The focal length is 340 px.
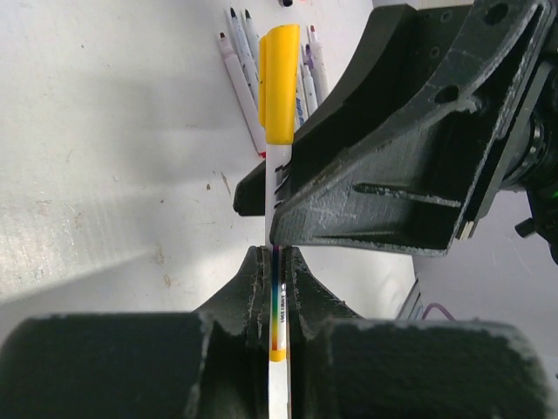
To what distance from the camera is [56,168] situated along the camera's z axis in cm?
13.2

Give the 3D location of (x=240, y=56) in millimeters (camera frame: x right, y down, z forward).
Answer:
(-28, -110, 239)

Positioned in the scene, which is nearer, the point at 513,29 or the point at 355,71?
the point at 513,29

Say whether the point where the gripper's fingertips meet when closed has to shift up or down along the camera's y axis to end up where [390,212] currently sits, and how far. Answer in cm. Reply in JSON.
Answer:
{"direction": "up", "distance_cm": 1.8}

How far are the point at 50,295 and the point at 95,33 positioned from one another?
0.114 meters

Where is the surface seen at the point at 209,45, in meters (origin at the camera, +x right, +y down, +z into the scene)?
(-0.044, -0.106, 0.216)

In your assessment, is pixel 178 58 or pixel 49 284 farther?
pixel 178 58

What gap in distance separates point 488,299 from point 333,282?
0.459m

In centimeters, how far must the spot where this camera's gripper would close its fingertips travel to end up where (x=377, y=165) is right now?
5.6

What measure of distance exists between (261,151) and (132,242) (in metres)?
0.120

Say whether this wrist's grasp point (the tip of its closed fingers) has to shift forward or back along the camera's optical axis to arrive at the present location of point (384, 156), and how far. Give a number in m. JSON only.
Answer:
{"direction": "back", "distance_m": 0.023}

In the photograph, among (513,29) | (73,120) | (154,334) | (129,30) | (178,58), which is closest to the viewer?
(154,334)

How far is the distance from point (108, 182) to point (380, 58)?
0.434 feet

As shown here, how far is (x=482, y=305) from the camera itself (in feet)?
2.091

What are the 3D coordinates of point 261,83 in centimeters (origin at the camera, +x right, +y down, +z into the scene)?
(-0.6, -4.7, 12.5)

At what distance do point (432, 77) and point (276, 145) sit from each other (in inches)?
2.54

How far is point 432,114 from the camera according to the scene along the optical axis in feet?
0.398

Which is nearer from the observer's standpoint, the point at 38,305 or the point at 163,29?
the point at 38,305

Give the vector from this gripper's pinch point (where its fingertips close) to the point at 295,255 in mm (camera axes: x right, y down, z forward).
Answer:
(6, -2, -21)

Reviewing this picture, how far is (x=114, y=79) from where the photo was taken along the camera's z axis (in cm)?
15.7

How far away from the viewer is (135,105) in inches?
6.51

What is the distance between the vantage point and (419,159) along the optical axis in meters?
0.137

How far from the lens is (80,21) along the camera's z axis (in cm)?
14.6

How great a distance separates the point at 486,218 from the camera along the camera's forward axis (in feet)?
1.989

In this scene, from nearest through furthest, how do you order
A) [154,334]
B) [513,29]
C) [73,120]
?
[154,334]
[513,29]
[73,120]

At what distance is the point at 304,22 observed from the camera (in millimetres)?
344

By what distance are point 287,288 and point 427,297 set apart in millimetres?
675
